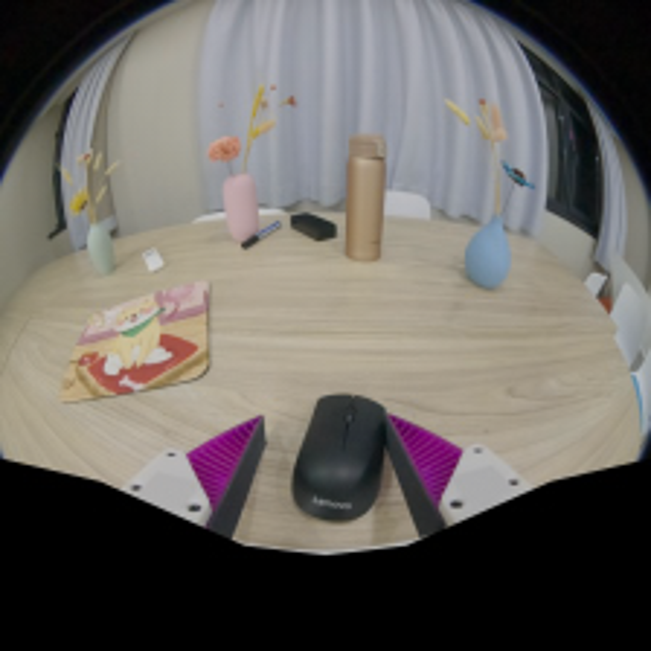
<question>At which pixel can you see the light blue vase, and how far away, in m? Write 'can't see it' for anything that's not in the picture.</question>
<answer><489, 257>, 0.327 meters</answer>
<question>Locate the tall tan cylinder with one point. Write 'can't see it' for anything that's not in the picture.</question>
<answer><367, 201></answer>
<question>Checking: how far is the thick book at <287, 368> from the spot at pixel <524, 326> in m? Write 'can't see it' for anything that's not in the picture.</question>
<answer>can't see it</answer>
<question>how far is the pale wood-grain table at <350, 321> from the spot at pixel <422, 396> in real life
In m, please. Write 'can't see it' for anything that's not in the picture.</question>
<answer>about 0.127 meters</answer>
